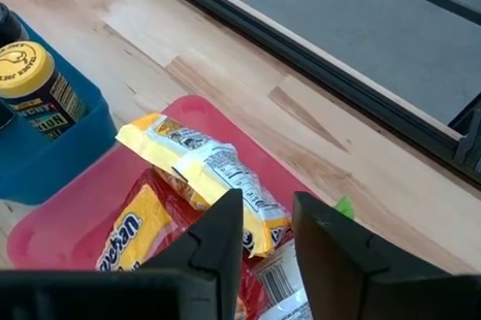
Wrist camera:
1. To avoid a collision with the yellow-capped jar, should the gripper sidestep left or right?
right
2. Is the yellow bag seen at 197,159 positioned on the right or on the left of the yellow-capped jar, as seen in the image?
right
3. Direction in the image for moving the yellow bag seen at 197,159 to the yellow-capped jar? Answer up or down.
up
